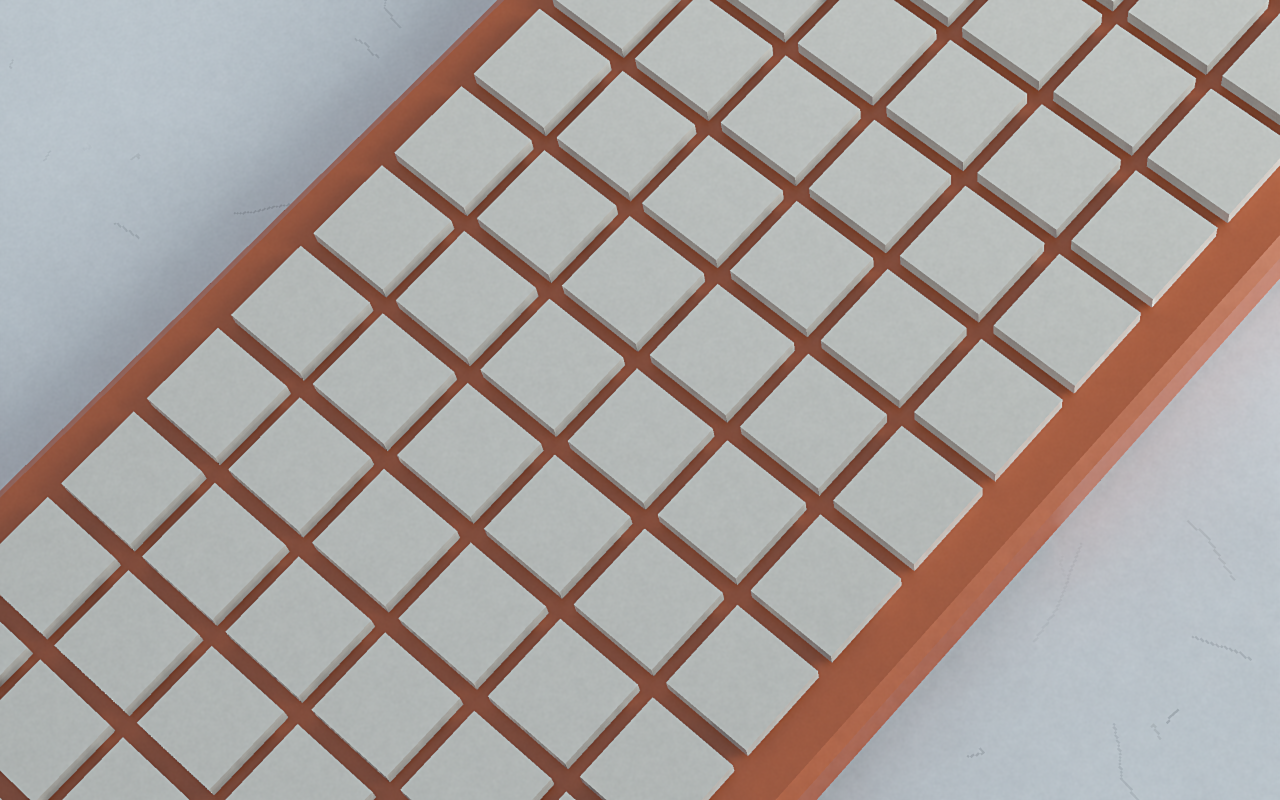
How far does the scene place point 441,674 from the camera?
1.369ft

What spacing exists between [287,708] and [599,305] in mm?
80

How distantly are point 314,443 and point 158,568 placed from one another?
0.031 metres

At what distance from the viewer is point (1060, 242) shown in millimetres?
435

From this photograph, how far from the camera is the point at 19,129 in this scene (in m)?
0.481

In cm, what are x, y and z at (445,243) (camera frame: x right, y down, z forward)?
(-3.2, -2.5, 44.7)

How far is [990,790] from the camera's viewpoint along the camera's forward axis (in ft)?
1.362

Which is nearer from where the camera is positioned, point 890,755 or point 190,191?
point 890,755

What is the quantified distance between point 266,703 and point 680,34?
0.424 ft

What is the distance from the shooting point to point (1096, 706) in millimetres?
419

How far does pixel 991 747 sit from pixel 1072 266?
0.076m

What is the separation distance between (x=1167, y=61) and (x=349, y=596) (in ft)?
0.511

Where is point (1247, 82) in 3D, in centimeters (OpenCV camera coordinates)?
(9.7, -5.1, 43.9)

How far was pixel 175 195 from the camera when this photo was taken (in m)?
0.472

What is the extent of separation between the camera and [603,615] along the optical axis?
41.5 centimetres

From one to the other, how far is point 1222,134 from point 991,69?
0.038 meters

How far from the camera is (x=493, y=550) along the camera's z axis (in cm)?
42.4

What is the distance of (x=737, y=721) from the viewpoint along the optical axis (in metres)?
0.406

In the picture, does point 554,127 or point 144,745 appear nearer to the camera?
point 144,745

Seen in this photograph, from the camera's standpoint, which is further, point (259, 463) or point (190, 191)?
point (190, 191)

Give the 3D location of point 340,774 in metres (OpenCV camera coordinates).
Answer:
(-0.045, 0.056, 0.410)
